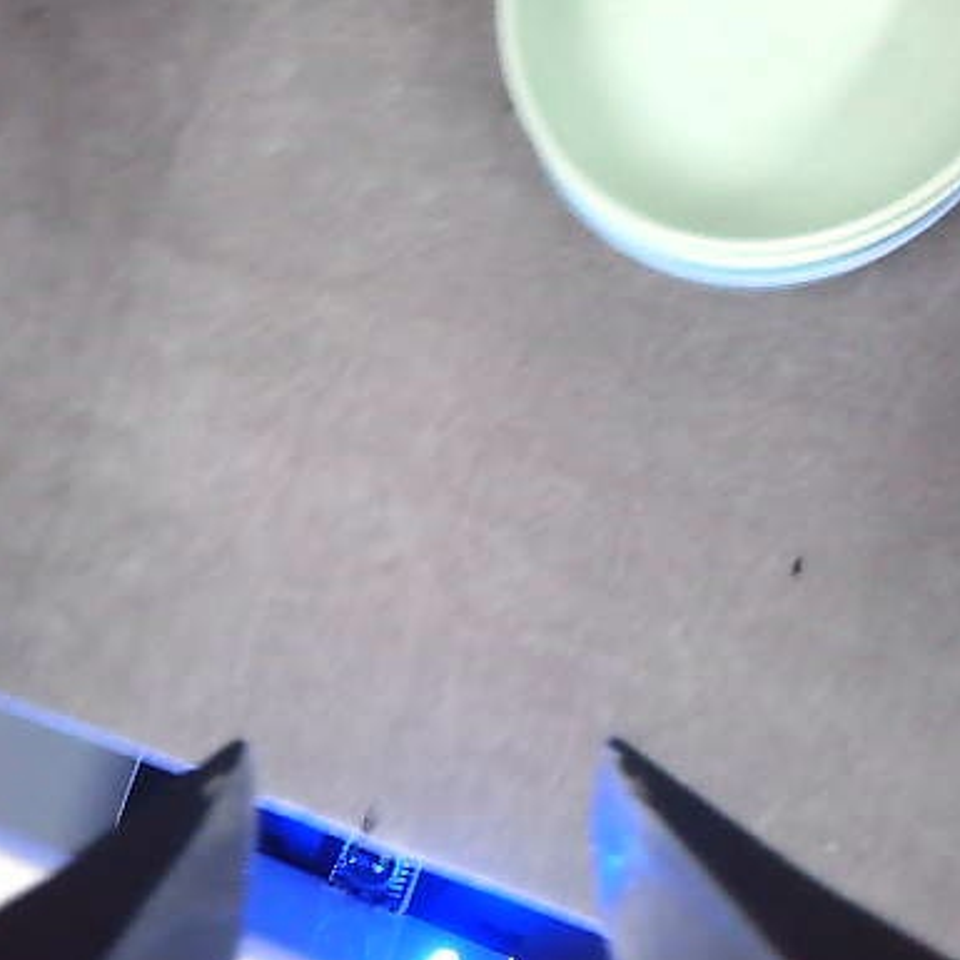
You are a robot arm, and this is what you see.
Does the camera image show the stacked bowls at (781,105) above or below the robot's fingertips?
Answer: The stacked bowls at (781,105) appears above the robot's fingertips in the camera image.
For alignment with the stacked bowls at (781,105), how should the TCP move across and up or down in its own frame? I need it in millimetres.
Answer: You'd move 112mm right and 75mm up.
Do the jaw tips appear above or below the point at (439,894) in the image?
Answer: In the image, the jaw tips are above the point at (439,894).
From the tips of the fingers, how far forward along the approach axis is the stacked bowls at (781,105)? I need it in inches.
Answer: 10.5in forward.
